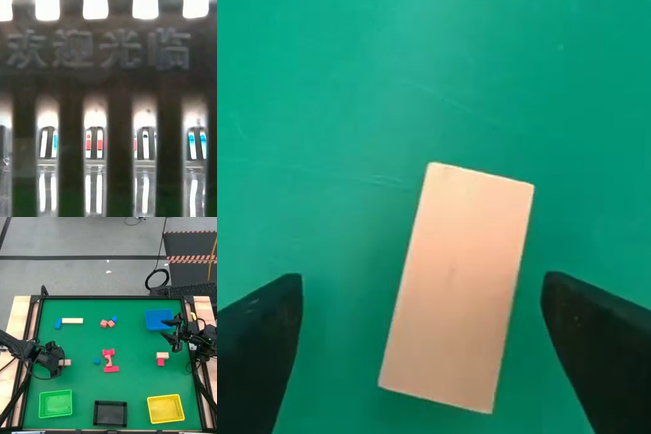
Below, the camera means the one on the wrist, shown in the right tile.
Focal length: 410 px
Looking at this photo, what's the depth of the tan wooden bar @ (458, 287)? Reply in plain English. The range from the camera to the tan wooden bar @ (458, 287) is 10.3 centimeters.
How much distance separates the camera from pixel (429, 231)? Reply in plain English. Relative to the camera, pixel (429, 231) sits at a depth of 10.4 centimeters.
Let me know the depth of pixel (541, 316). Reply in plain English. In this image, the depth of pixel (541, 316) is roughly 12.5 centimeters.
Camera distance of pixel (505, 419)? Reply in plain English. The scene depth at pixel (505, 419) is 11.9 centimeters.
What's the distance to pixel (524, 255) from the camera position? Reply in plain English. Pixel (524, 255) has a depth from the camera of 12.8 centimeters.
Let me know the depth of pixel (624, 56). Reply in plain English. The scene depth at pixel (624, 56) is 14.2 centimeters.
